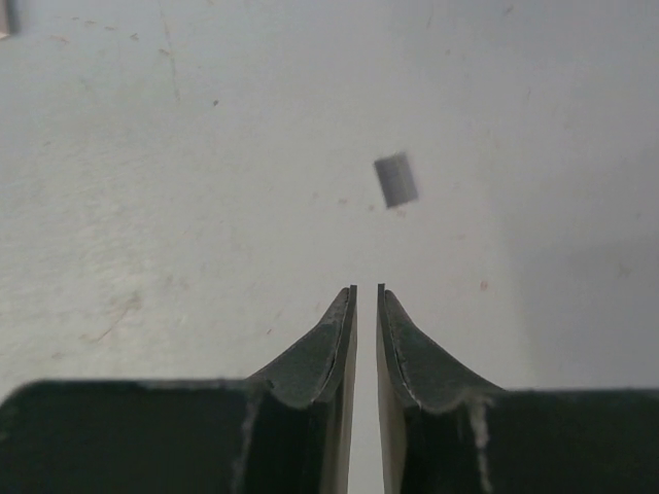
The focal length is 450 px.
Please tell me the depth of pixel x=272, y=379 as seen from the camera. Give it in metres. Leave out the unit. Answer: 0.077
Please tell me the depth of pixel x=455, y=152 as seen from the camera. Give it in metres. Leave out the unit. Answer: 0.225
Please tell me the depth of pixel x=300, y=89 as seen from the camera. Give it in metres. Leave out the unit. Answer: 0.238
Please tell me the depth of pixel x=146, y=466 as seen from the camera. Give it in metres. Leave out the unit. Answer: 0.031
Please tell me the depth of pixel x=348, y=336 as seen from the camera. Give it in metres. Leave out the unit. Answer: 0.106
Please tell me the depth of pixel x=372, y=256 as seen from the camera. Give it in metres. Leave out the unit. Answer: 0.231
